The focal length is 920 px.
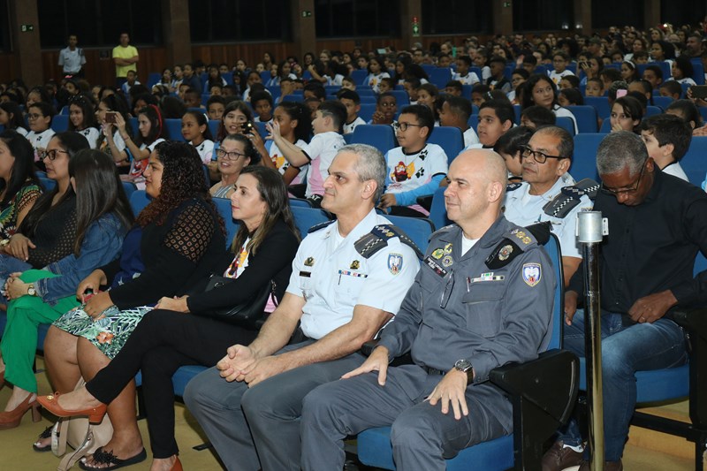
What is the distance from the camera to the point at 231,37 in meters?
20.2

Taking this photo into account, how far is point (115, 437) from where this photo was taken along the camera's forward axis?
3.39 metres

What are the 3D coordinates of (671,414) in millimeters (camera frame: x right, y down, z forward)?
(1128, 637, 3266)

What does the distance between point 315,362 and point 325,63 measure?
12.8 m

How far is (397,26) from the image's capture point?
73.7ft

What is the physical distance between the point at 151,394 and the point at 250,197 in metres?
0.77

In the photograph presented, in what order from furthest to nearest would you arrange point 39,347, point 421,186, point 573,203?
point 421,186 > point 39,347 > point 573,203

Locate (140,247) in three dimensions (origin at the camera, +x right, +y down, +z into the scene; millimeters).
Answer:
(-836, 48, 3605)

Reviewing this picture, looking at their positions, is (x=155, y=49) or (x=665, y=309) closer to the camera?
(x=665, y=309)

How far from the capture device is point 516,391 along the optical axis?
235cm

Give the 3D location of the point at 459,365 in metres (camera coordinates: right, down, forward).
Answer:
(0.28, 0.35, 2.45)

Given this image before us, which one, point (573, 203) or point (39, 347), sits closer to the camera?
point (573, 203)

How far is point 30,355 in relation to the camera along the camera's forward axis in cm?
379

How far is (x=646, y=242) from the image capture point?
9.89 ft

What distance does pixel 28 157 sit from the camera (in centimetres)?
457

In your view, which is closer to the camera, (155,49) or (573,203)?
(573,203)

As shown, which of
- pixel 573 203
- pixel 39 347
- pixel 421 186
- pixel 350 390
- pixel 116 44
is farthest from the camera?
pixel 116 44

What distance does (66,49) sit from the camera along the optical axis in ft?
55.0

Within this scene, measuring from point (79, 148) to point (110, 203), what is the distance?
0.55 metres

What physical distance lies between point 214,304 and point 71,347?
667mm

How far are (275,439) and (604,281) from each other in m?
1.24

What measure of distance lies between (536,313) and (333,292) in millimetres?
738

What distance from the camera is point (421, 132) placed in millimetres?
5219
